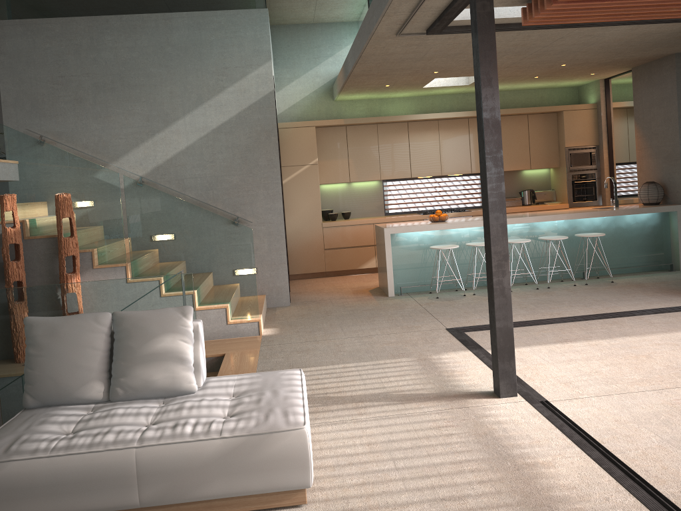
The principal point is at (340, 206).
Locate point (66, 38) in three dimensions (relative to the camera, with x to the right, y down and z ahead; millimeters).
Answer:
(-3356, -2058, 7206)

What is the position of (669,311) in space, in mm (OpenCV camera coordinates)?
(3325, 1060, 5942)

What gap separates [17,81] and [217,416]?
19.5ft

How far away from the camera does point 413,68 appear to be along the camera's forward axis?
7661 mm

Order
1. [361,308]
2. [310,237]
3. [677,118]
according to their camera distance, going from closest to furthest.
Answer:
[361,308] < [677,118] < [310,237]

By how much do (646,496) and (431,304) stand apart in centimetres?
438

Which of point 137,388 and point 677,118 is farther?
point 677,118

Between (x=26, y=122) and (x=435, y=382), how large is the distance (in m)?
5.84

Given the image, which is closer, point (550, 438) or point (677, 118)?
point (550, 438)

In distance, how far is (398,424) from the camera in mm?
3645

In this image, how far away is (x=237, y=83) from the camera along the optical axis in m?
7.41

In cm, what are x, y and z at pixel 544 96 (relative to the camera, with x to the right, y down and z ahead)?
(366, -196, 1052)

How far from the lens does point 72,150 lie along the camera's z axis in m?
7.25

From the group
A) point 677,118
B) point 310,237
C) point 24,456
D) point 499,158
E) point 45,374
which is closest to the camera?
point 24,456

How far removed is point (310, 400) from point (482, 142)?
216 centimetres

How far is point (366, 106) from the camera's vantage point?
10236 mm

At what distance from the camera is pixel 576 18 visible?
16.2 feet

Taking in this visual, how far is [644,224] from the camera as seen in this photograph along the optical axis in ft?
26.7

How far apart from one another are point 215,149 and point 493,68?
14.4 ft

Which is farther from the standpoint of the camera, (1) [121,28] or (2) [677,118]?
(2) [677,118]

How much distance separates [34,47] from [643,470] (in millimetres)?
7484

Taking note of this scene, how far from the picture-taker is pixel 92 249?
5.94 meters

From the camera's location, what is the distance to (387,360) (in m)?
4.95
